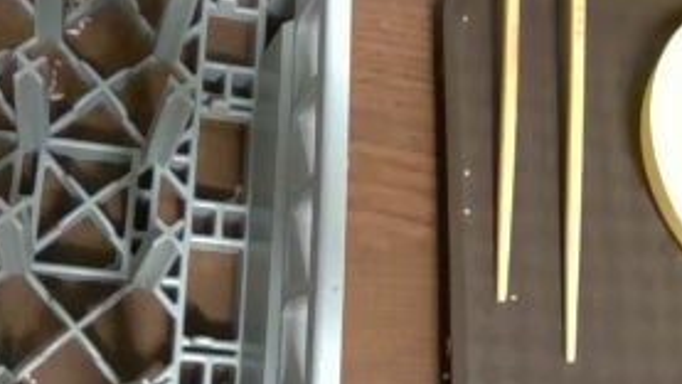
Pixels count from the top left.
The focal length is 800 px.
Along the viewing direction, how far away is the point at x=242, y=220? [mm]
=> Around 356 mm
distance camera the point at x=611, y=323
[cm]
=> Around 41.8 cm
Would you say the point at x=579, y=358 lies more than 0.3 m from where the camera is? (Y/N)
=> Y
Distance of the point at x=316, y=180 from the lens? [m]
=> Around 0.284 m
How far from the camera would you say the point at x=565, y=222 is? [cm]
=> Around 42.3 cm
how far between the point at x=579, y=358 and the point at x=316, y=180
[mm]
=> Around 193 mm
